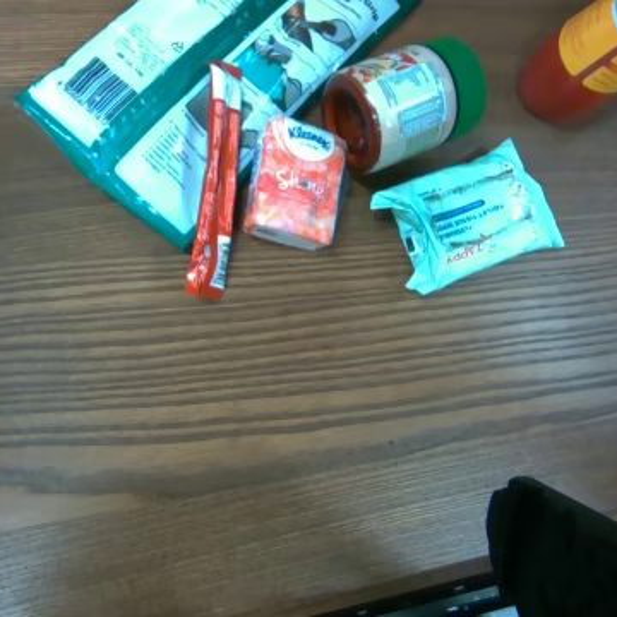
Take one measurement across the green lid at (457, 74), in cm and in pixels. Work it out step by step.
Physical size ≈ 5.8 cm
Endpoints: (448, 38), (472, 129)
Size in pixels = √((472 - 448)² + (129 - 38)²) = 94 px
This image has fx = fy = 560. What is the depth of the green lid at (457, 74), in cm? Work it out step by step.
Depth = focal length × physical size / size in pixels = 560 × 5.8 / 94 = 34.6 cm
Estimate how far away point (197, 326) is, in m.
0.35
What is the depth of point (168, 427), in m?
0.34
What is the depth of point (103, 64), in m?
0.35
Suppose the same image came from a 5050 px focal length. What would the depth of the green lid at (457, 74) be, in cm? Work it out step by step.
Depth = focal length × physical size / size in pixels = 5050 × 5.8 / 94 = 311.6 cm
